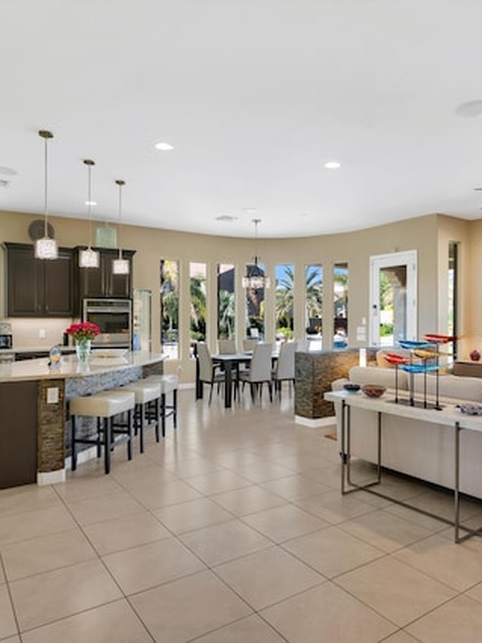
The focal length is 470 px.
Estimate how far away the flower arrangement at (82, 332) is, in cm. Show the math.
Endpoints: (65, 330), (100, 331)
Physical span ≈ 35.5 cm
Span in the image = √((100 - 65)² + (331 - 330)²) = 35 px
Depth = focal length · physical span / span in the image = 470 · 35.5 / 35 = 476.7 cm
